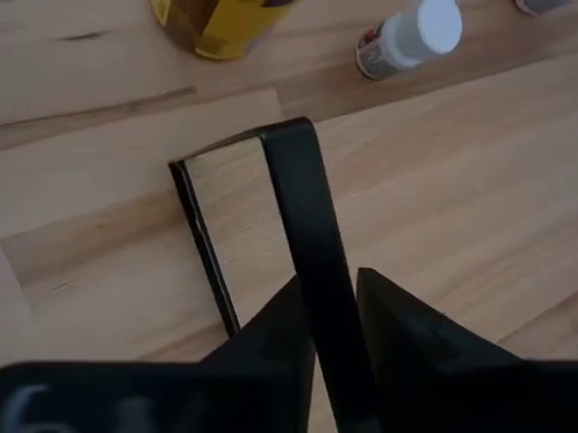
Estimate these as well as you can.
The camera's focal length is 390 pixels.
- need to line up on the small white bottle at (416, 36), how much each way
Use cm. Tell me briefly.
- 5.5 cm right and 7.9 cm up.
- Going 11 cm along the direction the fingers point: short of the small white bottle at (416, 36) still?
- Yes
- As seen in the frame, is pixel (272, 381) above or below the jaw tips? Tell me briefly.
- Pixel (272, 381) appears below the jaw tips in the frame.
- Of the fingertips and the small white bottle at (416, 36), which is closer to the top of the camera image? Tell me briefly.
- The small white bottle at (416, 36) is nearer the top of the camera image than the fingertips.
